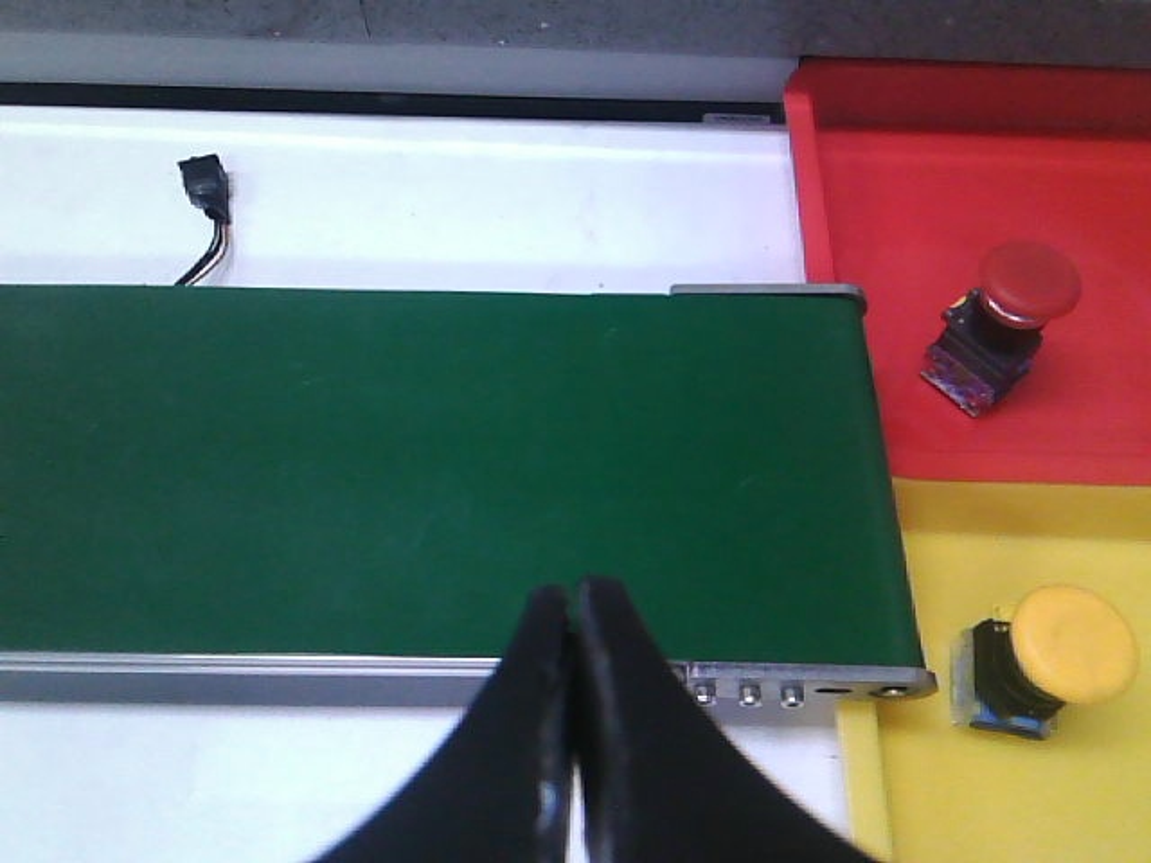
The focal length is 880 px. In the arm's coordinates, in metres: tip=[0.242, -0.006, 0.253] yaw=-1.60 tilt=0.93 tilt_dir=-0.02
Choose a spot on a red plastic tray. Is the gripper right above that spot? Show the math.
Red plastic tray: pixel (864, 160)
Going straight down, the gripper lands at: (605, 838)
Error right in the picture ≈ 0.153 m
Error up in the picture ≈ 0.341 m
Picture right, in the arm's axes = (cos(yaw), sin(yaw)) = (cos(-1.60), sin(-1.60)) = (-0.029, -1.000)
Picture up, in the arm's axes = (-sin(yaw), cos(yaw)) = (1.000, -0.029)
Move = error right × picture right + error up × picture up = 0.153 × (-0.029, -1.000) + 0.341 × (1.000, -0.029) = (0.337, -0.163) m
Target = tip + move = (0.242, -0.006) + (0.337, -0.163) = (0.579, -0.169) m
Length of the move = √(0.337² + (-0.163)²) = 0.374 m
Lined up (within 0.02 m)? 0.374 ≥ 0.02, so no
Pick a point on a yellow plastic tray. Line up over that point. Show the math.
Yellow plastic tray: pixel (901, 790)
Going straight down, the gripper lands at: (605, 838)
Error right in the picture ≈ 0.108 m
Error up in the picture ≈ 0.022 m
Picture right, in the arm's axes = (cos(yaw), sin(yaw)) = (cos(-1.60), sin(-1.60)) = (-0.029, -1.000)
Picture up, in the arm's axes = (-sin(yaw), cos(yaw)) = (1.000, -0.029)
Move = error right × picture right + error up × picture up = 0.108 × (-0.029, -1.000) + 0.022 × (1.000, -0.029) = (0.019, -0.109) m
Target = tip + move = (0.242, -0.006) + (0.019, -0.109) = (0.261, -0.115) m
Length of the move = √(0.019² + (-0.109)²) = 0.111 m
Lined up already (within 0.02 m)? 0.111 ≥ 0.02, so no
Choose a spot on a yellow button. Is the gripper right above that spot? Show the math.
Yellow button: pixel (1045, 657)
Going straight down, the gripper lands at: (605, 838)
Error right in the picture ≈ 0.138 m
Error up in the picture ≈ 0.047 m
Picture right, in the arm's axes = (cos(yaw), sin(yaw)) = (cos(-1.60), sin(-1.60)) = (-0.029, -1.000)
Picture up, in the arm's axes = (-sin(yaw), cos(yaw)) = (1.000, -0.029)
Move = error right × picture right + error up × picture up = 0.138 × (-0.029, -1.000) + 0.047 × (1.000, -0.029) = (0.043, -0.139) m
Target = tip + move = (0.242, -0.006) + (0.043, -0.139) = (0.285, -0.145) m
Length of the move = √(0.043² + (-0.139)²) = 0.145 m
Lined up (within 0.02 m)? 0.145 ≥ 0.02, so no
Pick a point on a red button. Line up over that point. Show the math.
Red button: pixel (1008, 315)
Going straight down, the gripper lands at: (605, 838)
Error right in the picture ≈ 0.164 m
Error up in the picture ≈ 0.181 m
Picture right, in the arm's axes = (cos(yaw), sin(yaw)) = (cos(-1.60), sin(-1.60)) = (-0.029, -1.000)
Picture up, in the arm's axes = (-sin(yaw), cos(yaw)) = (1.000, -0.029)
Move = error right × picture right + error up × picture up = 0.164 × (-0.029, -1.000) + 0.181 × (1.000, -0.029) = (0.176, -0.169) m
Target = tip + move = (0.242, -0.006) + (0.176, -0.169) = (0.418, -0.175) m
Length of the move = √(0.176² + (-0.169)²) = 0.244 m
Lined up already (within 0.02 m)? 0.244 ≥ 0.02, so no
